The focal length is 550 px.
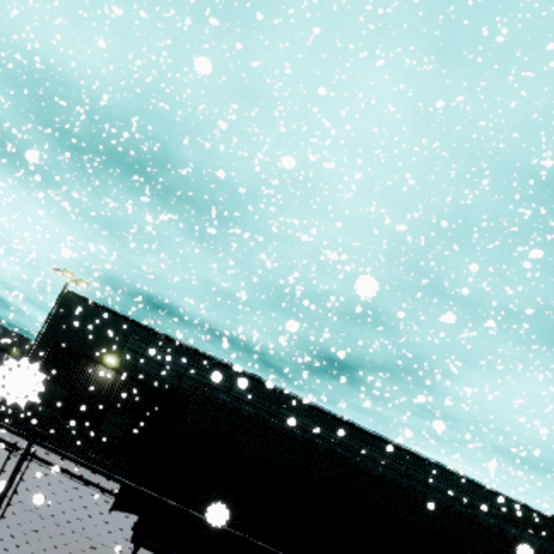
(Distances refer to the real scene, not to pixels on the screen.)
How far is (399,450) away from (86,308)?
18.6m

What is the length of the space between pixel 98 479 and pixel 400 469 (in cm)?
1614

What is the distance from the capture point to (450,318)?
289 inches

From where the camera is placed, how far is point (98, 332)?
2793cm

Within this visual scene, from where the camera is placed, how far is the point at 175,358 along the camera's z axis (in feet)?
94.0

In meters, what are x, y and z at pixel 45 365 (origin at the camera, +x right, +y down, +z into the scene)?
(-12.12, 4.71, 26.78)

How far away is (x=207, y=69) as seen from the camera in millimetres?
4159

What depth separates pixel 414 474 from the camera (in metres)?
29.8

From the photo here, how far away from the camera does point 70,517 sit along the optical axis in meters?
13.6

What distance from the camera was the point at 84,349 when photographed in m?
27.5

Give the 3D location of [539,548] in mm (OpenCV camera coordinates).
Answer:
(4363, 4652, 9401)

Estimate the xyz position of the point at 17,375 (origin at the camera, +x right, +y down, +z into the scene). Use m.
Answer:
(-0.90, 0.35, 1.76)

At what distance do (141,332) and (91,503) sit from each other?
1197 centimetres

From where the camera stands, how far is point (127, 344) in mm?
28164

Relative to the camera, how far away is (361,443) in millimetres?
29535
